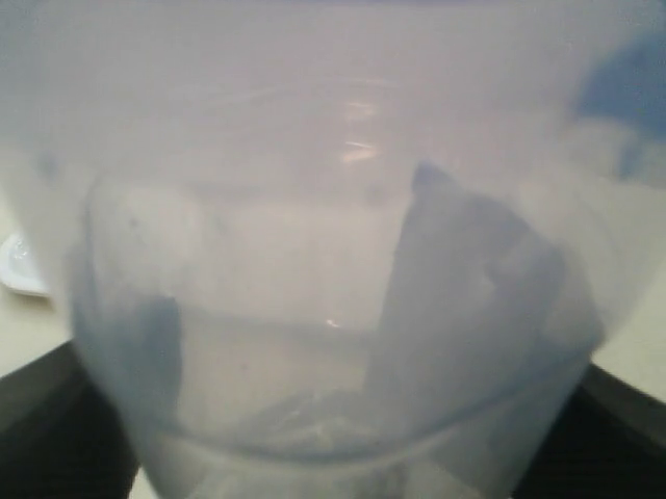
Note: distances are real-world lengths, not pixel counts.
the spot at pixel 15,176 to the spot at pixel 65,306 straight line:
10.7 centimetres
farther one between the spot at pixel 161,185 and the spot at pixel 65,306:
the spot at pixel 161,185
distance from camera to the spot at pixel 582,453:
8.0 centimetres
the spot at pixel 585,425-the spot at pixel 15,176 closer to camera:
the spot at pixel 585,425
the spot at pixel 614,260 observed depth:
23.7 centimetres
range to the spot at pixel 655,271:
23.1 centimetres
